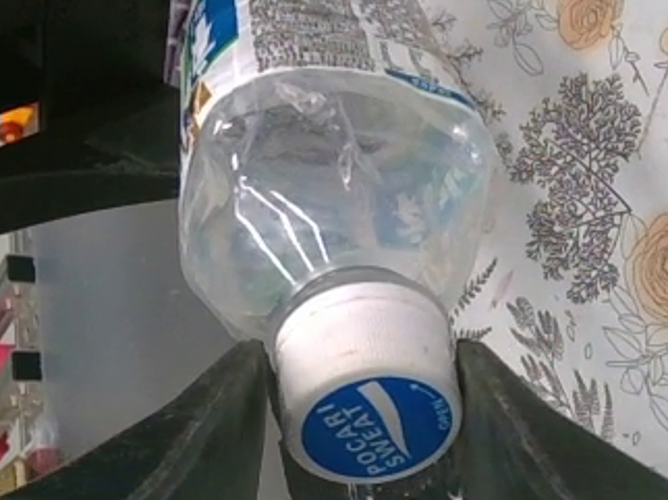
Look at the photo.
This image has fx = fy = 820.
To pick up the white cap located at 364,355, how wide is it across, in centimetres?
2.9
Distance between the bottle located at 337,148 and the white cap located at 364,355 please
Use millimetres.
45
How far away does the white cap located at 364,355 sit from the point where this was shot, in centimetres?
12.9
